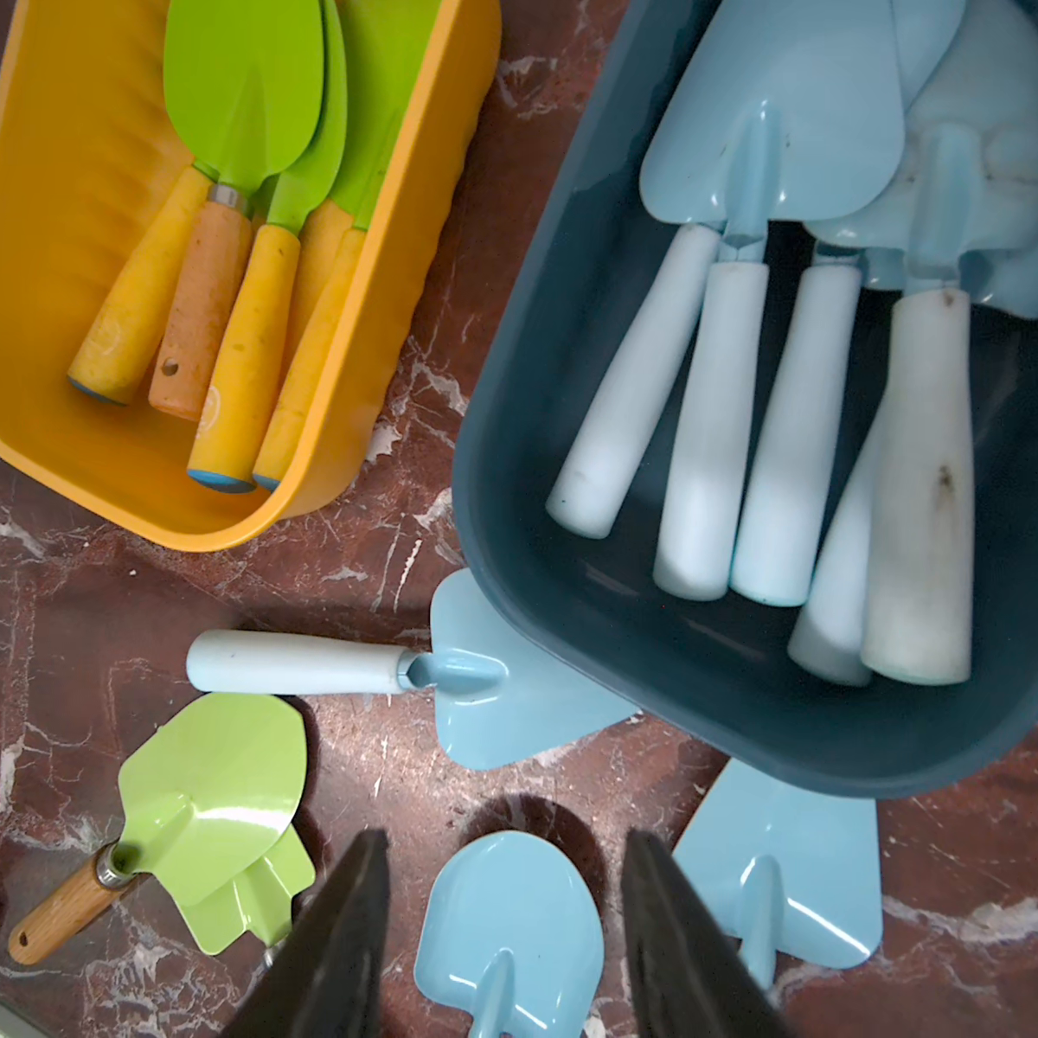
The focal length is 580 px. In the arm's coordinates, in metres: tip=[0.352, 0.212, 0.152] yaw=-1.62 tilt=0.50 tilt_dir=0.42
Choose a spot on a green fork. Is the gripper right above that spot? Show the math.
Green fork: pixel (265, 894)
Spot straight below the gripper: (595, 649)
Error right in the picture ≈ -0.150 m
Error up in the picture ≈ -0.114 m
Picture right, in the arm's axes = (cos(yaw), sin(yaw)) = (cos(-1.62), sin(-1.62)) = (-0.049, -0.999)
Picture up, in the arm's axes = (-sin(yaw), cos(yaw)) = (0.999, -0.049)
Move = error right × picture right + error up × picture up = -0.150 × (-0.049, -0.999) + (-0.114) × (0.999, -0.049) = (-0.107, 0.155) m
Goal = tip + move = (0.352, 0.212) + (-0.107, 0.155) = (0.245, 0.367) m
Length of the move = √((-0.107)² + 0.155²) = 0.188 m
Lined up (within 0.02 m)? 0.188 ≥ 0.02, so no
